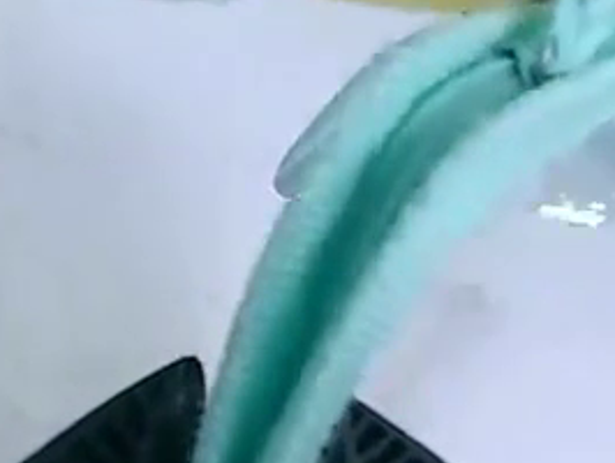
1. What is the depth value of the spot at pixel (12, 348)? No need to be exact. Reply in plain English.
The camera's distance to the spot at pixel (12, 348) comes out to 309 mm.
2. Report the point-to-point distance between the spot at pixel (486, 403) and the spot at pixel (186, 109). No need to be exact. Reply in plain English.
In the real scene, the spot at pixel (486, 403) and the spot at pixel (186, 109) are separated by 159 mm, point to point.
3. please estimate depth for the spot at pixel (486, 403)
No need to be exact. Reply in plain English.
The camera's distance to the spot at pixel (486, 403) comes out to 379 mm.
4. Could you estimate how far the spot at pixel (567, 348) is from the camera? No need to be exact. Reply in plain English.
The range from the camera to the spot at pixel (567, 348) is 417 mm.
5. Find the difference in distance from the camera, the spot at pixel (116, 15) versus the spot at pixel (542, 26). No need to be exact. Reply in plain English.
Behind the spot at pixel (542, 26), at a greater camera distance, sits the spot at pixel (116, 15), by 291 mm.
